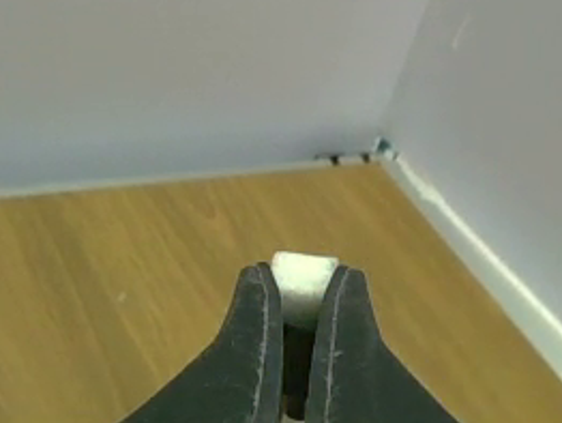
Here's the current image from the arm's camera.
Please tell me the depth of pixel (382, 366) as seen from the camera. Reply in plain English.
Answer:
Pixel (382, 366) is at a depth of 3.9 in.
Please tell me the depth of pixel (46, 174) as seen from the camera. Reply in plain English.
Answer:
Pixel (46, 174) is at a depth of 22.7 in.
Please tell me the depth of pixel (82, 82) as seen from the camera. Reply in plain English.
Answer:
Pixel (82, 82) is at a depth of 21.6 in.
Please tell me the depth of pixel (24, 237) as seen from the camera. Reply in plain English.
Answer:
Pixel (24, 237) is at a depth of 19.4 in.
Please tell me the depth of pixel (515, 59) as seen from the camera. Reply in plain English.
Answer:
Pixel (515, 59) is at a depth of 22.3 in.
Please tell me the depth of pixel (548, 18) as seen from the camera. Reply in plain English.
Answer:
Pixel (548, 18) is at a depth of 21.1 in.
